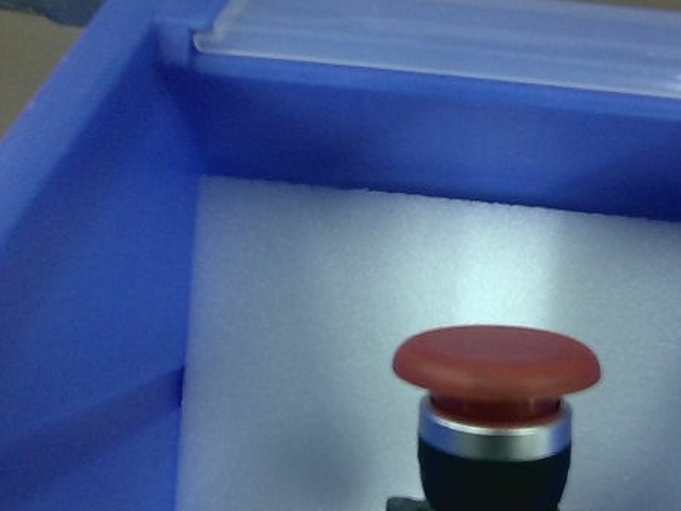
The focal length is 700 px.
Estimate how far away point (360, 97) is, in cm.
15.9
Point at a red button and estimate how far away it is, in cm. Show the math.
Pixel: (485, 373)
Edges: (398, 375), (600, 375)
Size in pixels = 600 - 398 = 202 px
True size ≈ 4.1 cm
Depth = focal length × true size / size in pixels = 700 × 4.1 / 202 = 14.2 cm
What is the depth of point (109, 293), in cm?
14.3
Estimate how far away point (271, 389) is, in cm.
19.6
